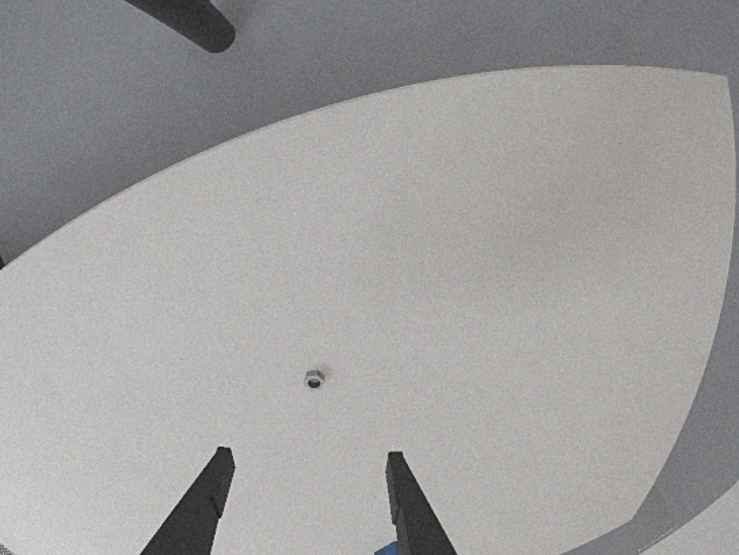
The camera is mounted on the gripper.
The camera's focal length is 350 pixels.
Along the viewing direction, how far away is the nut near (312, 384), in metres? Seen from the camera, the nut near (312, 384) lies at a depth of 0.235 m.
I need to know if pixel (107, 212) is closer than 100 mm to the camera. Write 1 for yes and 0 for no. 0
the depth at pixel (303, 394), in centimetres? The depth of pixel (303, 394) is 24.2 cm.
